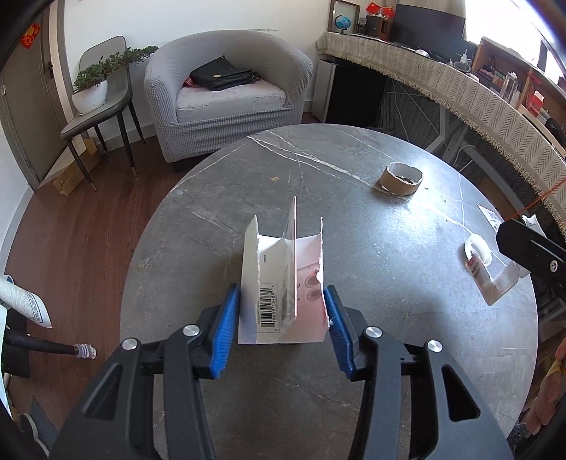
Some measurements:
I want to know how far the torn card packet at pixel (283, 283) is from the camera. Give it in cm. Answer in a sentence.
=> It's 12.4 centimeters away.
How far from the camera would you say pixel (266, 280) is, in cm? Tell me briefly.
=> 12.6 centimeters.
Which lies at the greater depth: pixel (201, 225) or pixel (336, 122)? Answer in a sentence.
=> Pixel (336, 122) is the more distant one.
